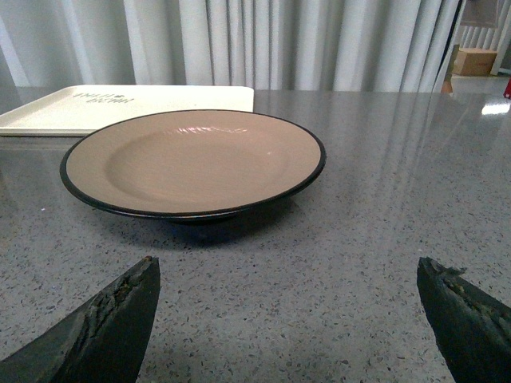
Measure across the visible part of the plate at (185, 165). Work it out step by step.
Physical size: about 20.5 cm
Edge pixels: (61, 172), (325, 158)
Apparent size = sqrt((325 - 61)^2 + (172 - 158)^2) = 264 px
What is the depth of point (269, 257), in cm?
22.9
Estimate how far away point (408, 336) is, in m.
0.17
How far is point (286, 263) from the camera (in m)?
0.22
